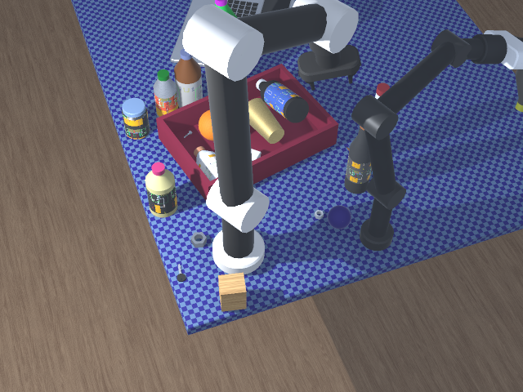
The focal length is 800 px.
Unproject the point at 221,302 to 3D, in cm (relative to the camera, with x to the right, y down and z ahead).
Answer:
(-8.6, 23.1, 174.1)

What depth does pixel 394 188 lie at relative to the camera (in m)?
1.717

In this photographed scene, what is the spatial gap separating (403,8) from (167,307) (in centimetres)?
118.6

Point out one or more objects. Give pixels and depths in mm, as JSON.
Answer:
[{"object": "bottle", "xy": [161, 191], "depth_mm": 1847}, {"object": "jar", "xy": [135, 118], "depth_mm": 2015}]

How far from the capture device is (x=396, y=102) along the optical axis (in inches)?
59.43

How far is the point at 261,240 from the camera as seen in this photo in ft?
6.064

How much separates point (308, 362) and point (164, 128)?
91.0 centimetres

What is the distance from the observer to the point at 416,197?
1.976m

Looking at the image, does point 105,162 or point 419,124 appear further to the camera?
point 105,162

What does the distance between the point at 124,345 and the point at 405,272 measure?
947 millimetres

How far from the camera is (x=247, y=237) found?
176.2 cm

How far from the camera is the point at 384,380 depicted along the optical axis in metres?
2.435

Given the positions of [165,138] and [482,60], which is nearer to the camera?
[482,60]

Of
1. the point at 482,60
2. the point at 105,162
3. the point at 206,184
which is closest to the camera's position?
the point at 482,60

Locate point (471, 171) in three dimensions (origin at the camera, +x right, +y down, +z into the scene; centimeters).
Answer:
(53.0, -6.3, 203.0)

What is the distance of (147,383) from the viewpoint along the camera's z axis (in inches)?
95.20

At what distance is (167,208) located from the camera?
1903 millimetres

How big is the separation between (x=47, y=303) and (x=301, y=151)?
1074 mm
